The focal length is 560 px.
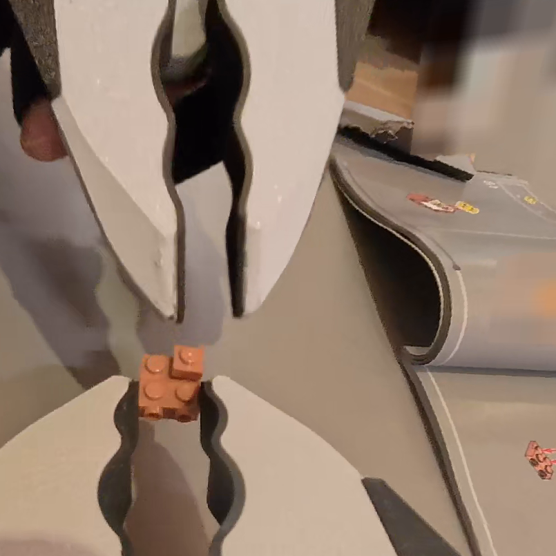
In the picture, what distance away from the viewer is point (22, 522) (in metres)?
0.07

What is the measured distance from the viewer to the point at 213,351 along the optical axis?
0.725ft

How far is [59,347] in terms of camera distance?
198 mm

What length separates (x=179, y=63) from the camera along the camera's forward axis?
0.18 metres

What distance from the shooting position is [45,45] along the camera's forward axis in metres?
0.13
